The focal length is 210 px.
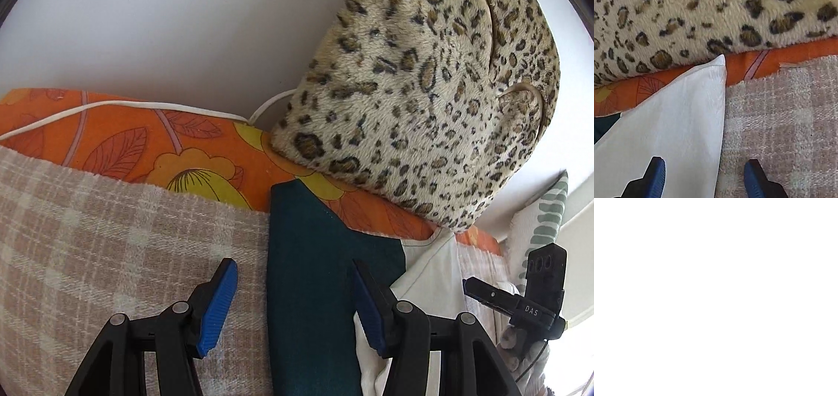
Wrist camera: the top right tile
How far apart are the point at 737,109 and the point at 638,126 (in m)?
0.08

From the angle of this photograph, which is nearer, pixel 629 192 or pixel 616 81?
pixel 629 192

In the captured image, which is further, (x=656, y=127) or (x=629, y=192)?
(x=656, y=127)

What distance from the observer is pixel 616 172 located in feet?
0.52

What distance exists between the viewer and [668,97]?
152 mm

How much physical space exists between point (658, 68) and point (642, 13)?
0.191ft

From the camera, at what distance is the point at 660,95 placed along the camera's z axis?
0.515ft

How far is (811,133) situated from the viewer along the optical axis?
11.3 cm

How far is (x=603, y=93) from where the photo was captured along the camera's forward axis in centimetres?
26.7

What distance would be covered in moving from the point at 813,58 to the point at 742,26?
0.182 feet

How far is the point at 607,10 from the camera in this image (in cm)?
17.7

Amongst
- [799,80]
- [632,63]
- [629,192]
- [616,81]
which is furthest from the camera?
[616,81]

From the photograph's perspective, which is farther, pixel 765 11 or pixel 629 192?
pixel 765 11

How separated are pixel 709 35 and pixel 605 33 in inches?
4.71

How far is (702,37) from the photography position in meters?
0.16

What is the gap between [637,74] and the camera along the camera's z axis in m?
0.22

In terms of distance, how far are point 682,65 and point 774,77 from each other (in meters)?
0.09

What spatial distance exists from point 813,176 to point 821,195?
0.01 meters

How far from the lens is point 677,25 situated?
166 millimetres

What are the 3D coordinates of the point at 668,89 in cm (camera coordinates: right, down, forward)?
(-3.5, -0.7, 15.5)

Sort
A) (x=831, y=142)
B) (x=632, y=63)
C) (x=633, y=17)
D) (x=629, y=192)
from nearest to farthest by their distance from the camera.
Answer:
(x=629, y=192), (x=831, y=142), (x=633, y=17), (x=632, y=63)

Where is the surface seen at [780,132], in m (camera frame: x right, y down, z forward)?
(0.039, 0.019, 0.123)

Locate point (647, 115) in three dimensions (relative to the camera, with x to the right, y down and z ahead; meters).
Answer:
(-0.052, 0.012, 0.157)
